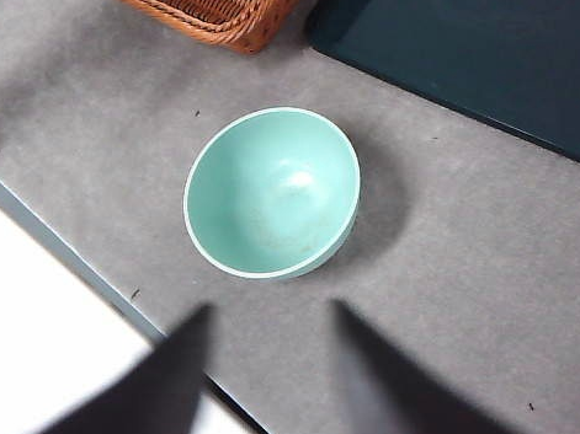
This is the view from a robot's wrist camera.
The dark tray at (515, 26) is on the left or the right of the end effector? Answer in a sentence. In the photo, the dark tray is found to the right of the gripper.
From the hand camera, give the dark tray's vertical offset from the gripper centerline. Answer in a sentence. The end-effector-frame vertical offset from the gripper line to the dark tray comes out to 0.033 m up.
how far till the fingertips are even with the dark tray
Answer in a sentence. Only counting the approach direction, the dark tray is forward of the fingertip plane by 0.314 m.
